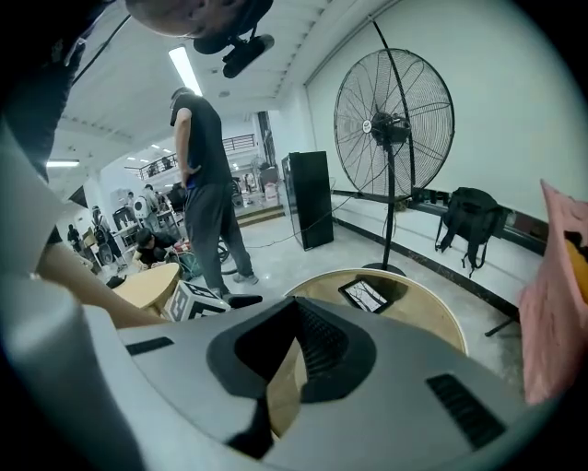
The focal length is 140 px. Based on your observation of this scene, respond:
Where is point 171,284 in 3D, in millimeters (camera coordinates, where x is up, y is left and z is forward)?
(-321, 786, 710)

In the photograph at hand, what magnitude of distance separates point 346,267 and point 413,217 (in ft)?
2.587

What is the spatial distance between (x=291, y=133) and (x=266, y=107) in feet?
3.853

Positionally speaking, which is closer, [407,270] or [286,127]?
[407,270]

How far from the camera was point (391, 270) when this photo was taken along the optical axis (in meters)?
1.037

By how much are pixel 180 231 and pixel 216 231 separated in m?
3.283

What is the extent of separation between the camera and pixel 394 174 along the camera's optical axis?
0.654 metres

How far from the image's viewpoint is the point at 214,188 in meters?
0.859

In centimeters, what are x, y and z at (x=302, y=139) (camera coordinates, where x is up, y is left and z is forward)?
(190.5, -16.8, 242.2)

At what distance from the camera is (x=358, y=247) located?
1539mm

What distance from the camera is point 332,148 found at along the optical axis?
2035 millimetres

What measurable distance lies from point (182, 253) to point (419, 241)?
2470 mm

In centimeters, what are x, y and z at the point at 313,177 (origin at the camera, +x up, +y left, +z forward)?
(60.9, -20.7, 138.1)

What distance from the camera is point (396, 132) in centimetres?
51.0

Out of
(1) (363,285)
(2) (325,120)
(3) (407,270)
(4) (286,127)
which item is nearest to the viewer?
(1) (363,285)

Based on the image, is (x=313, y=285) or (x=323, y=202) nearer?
(x=313, y=285)

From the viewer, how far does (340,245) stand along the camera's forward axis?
165.9 cm

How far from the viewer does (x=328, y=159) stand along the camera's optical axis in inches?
88.62

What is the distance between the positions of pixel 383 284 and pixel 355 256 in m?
0.957

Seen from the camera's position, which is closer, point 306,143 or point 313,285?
point 313,285

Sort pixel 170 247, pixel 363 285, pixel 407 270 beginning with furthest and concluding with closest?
pixel 170 247 > pixel 407 270 > pixel 363 285

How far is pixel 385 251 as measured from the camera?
88.9 cm

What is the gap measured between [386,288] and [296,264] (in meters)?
1.072
